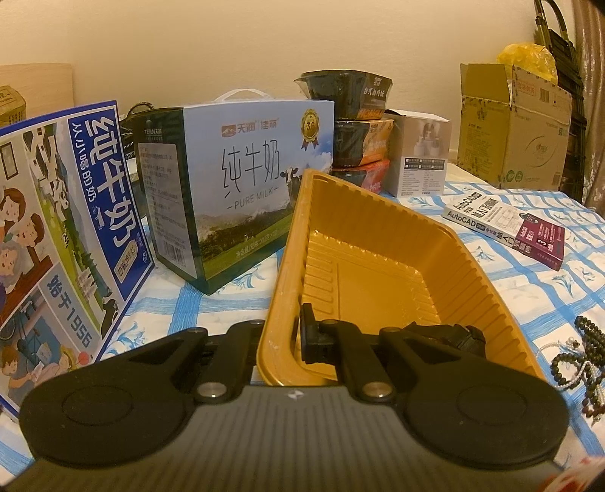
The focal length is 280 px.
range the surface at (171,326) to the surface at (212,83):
101.4 cm
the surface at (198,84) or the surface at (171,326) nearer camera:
the surface at (171,326)
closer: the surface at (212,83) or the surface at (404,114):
the surface at (404,114)
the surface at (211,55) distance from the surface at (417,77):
86.5 cm
